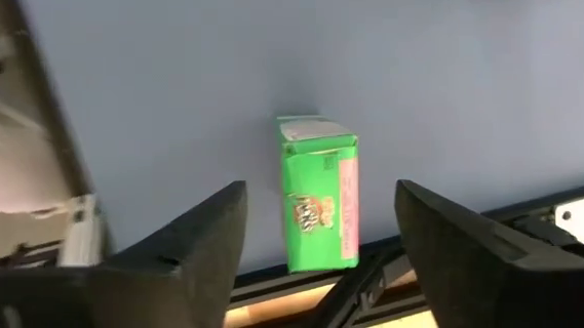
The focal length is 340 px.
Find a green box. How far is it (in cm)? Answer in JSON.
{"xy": [318, 144], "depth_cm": 17.8}
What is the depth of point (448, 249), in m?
0.077
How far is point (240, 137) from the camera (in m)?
0.295
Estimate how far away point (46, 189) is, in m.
0.299
